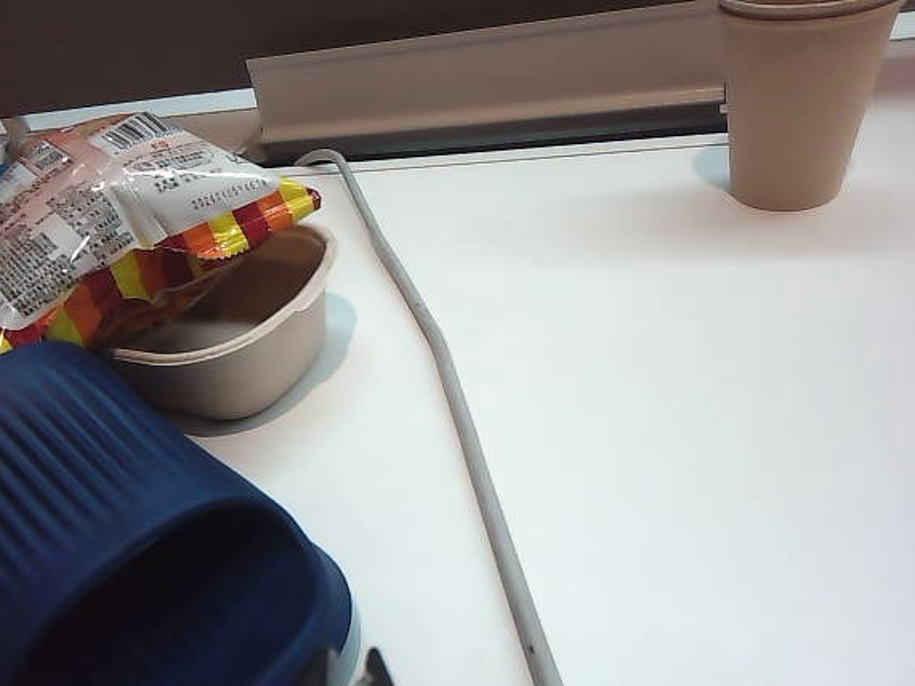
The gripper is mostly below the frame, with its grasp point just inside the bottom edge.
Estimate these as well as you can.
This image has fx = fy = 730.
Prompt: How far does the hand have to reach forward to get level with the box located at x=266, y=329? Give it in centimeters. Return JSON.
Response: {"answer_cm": 19.5}

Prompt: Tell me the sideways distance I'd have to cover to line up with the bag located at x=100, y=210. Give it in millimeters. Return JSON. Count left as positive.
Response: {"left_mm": 113}

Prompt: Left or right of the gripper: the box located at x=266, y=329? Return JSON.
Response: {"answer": "left"}

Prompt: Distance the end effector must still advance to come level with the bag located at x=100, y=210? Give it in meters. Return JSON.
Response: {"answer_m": 0.205}

